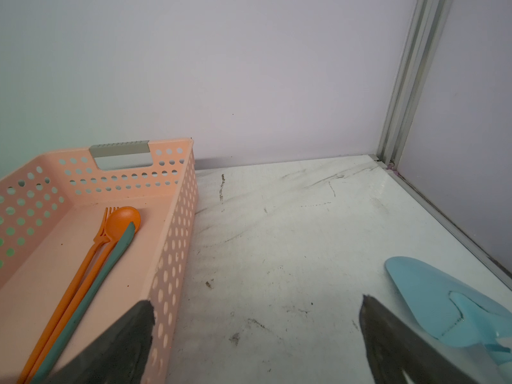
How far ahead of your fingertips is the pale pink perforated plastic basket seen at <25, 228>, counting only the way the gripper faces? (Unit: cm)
13.7 cm.
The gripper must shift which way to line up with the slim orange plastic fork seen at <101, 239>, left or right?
Left.
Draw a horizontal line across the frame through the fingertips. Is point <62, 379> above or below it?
Below.
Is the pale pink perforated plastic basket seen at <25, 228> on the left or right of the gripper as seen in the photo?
Left.
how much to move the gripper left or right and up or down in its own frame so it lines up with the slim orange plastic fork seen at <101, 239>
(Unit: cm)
18.3 cm left / 8.6 cm down.
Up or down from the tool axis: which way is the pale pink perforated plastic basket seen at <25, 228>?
Down.
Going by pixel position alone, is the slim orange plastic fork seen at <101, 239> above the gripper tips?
Yes.
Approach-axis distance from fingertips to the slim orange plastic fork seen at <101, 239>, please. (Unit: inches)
5.9 in.
